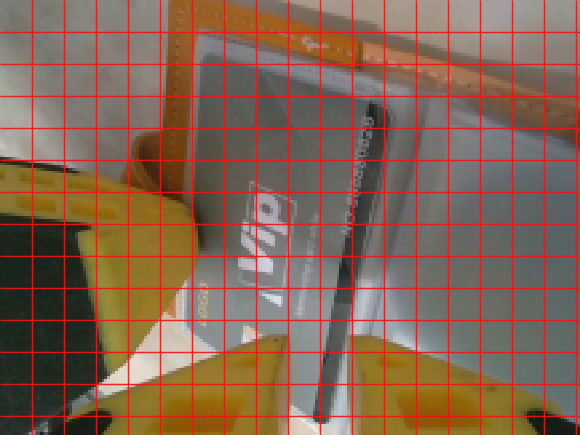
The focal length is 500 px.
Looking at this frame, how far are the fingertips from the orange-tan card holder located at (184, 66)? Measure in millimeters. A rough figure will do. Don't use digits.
Eighty-two millimetres
